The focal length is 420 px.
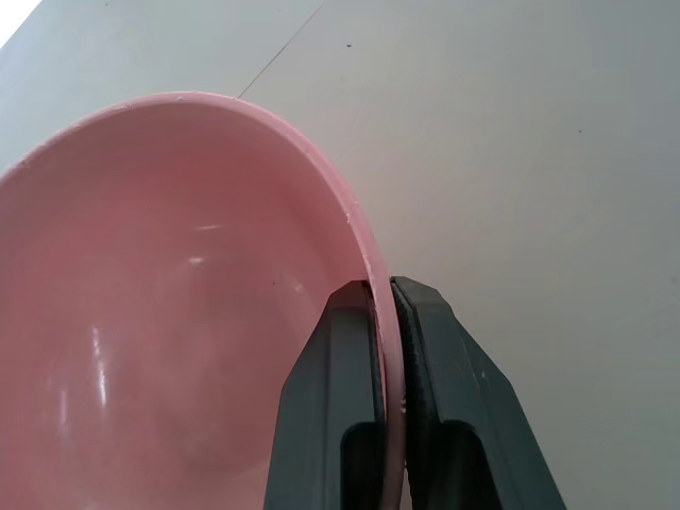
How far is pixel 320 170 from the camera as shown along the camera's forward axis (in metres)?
0.08

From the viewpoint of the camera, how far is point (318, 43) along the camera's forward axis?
0.705 feet

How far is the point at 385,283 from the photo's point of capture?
0.243 feet

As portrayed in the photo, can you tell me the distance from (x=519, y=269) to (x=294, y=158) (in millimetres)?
77

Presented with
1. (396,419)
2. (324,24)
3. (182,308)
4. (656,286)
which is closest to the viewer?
(396,419)

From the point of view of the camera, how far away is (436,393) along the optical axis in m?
0.06

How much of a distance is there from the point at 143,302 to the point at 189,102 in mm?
79

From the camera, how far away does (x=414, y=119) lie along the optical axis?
164 mm

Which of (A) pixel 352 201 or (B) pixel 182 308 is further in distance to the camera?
(B) pixel 182 308

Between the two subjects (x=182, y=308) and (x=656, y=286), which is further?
(x=182, y=308)

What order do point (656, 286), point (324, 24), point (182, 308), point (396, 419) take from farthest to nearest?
point (324, 24), point (182, 308), point (656, 286), point (396, 419)

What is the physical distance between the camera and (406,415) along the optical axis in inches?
2.63

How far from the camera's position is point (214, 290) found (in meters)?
0.14

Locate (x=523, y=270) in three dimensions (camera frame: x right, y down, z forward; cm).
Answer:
(5.4, 0.4, 12.3)

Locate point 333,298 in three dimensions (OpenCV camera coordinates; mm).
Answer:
(-1, 7, 75)

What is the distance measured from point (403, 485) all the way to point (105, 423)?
11.6cm

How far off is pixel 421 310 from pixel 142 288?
4.31 inches

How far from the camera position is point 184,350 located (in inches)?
5.50

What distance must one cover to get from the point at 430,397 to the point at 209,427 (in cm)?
9.6

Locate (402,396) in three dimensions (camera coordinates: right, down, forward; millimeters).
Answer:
(10, 22, 67)

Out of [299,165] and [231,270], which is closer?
[299,165]

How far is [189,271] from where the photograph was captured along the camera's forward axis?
0.14m

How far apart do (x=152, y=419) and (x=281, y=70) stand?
0.585 ft
